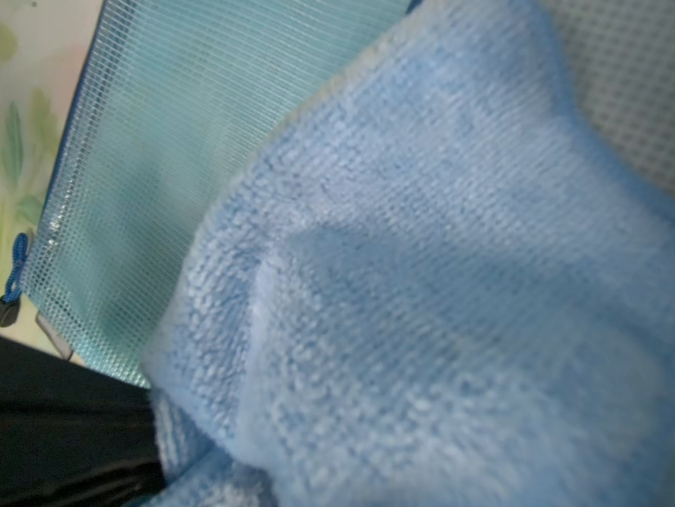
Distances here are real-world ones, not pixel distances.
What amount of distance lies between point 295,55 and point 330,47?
0.55 inches

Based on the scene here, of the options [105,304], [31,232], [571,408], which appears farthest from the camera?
[31,232]

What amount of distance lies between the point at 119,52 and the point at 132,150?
0.04 meters

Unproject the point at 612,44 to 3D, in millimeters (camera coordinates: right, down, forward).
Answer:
(68, -48, 75)

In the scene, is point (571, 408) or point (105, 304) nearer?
point (571, 408)

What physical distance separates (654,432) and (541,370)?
3.2 cm

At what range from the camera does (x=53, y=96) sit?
0.15 metres

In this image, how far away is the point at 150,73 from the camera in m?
0.13

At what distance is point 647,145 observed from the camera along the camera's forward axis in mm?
74

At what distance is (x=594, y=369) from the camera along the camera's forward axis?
0.08m

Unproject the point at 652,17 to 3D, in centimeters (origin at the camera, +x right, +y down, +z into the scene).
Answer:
(7.5, -5.3, 7.3)

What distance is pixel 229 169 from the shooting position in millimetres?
113

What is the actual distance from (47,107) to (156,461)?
0.19 meters

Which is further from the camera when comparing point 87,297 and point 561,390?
point 87,297

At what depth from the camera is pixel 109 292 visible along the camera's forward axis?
0.14 meters

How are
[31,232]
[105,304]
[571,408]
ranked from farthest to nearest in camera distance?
[31,232] > [105,304] > [571,408]

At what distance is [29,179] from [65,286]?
0.07 metres

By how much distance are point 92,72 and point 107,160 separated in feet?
0.14

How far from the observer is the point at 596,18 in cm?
7.5

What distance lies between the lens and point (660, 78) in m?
0.07

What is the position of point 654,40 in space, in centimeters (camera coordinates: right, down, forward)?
(7.6, -4.7, 7.3)

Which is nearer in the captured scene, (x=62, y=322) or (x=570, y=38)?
(x=570, y=38)

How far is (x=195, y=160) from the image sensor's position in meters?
0.12
